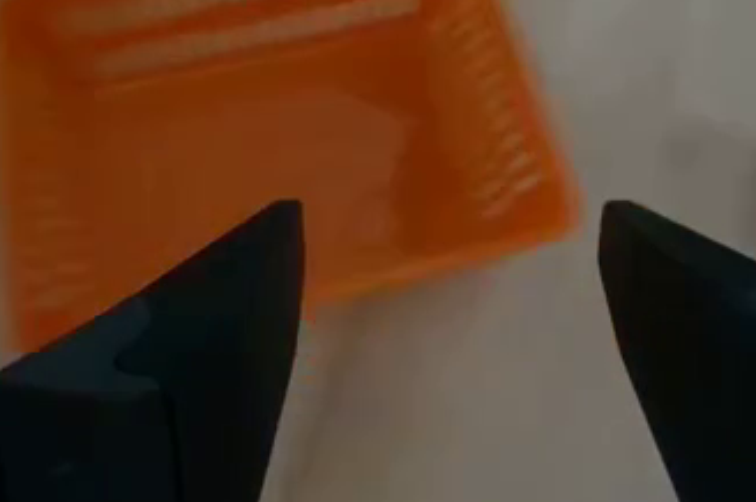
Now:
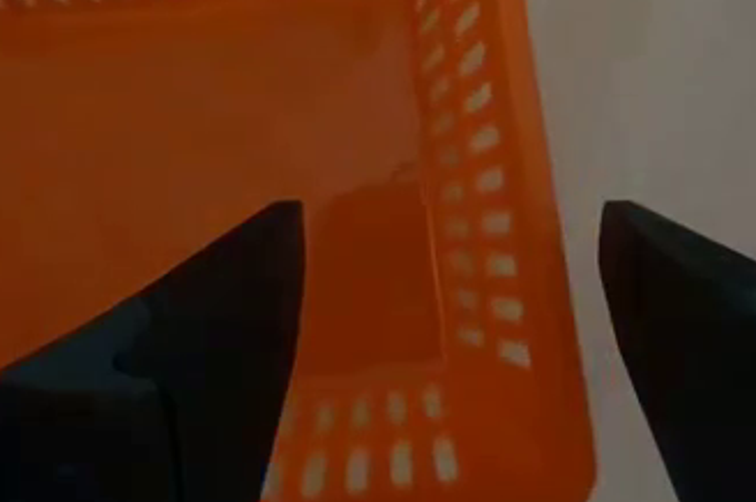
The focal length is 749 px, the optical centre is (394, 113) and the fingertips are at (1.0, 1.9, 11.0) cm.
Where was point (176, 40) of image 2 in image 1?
[288, 76]
